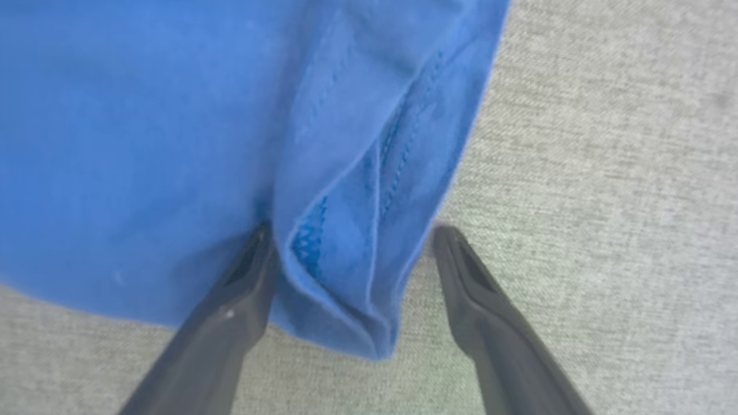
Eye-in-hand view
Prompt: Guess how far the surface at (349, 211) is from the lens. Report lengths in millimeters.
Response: 83

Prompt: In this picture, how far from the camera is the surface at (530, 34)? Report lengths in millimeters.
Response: 89

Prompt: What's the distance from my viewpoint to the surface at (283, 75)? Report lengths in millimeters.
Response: 79

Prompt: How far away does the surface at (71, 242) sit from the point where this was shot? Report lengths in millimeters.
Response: 82

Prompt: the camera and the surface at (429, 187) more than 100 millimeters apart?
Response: no

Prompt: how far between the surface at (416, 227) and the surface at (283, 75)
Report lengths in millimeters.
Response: 44

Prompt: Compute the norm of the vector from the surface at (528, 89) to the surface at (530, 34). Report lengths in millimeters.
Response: 12

